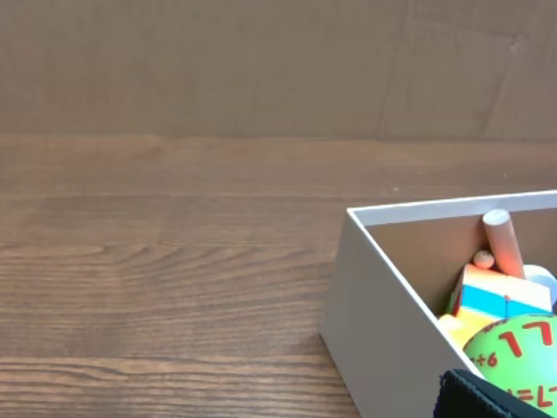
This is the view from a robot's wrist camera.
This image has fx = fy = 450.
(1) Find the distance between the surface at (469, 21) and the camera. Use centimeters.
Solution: 57cm
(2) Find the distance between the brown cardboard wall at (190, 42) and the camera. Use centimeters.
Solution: 53cm
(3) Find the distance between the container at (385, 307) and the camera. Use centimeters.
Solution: 23cm
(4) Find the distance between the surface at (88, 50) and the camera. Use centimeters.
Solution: 52cm
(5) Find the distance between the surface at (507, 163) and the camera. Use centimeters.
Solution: 60cm
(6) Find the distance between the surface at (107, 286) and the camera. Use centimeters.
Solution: 33cm
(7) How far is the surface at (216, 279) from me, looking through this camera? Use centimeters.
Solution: 36cm
